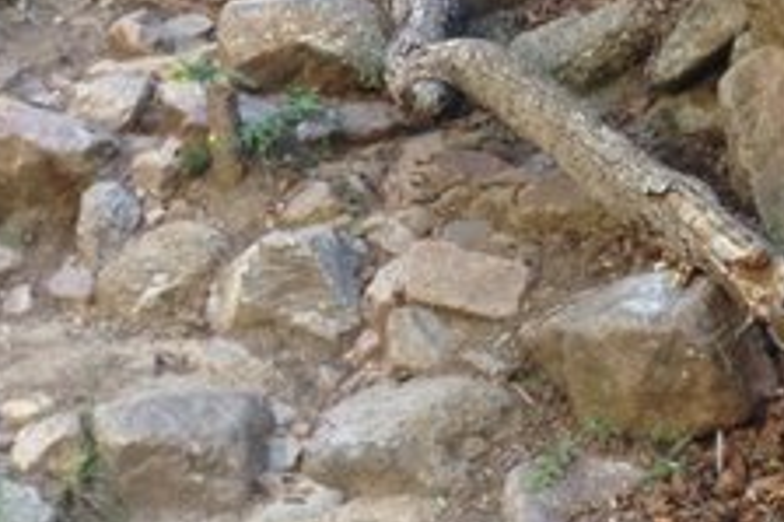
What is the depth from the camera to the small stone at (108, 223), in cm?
568.8
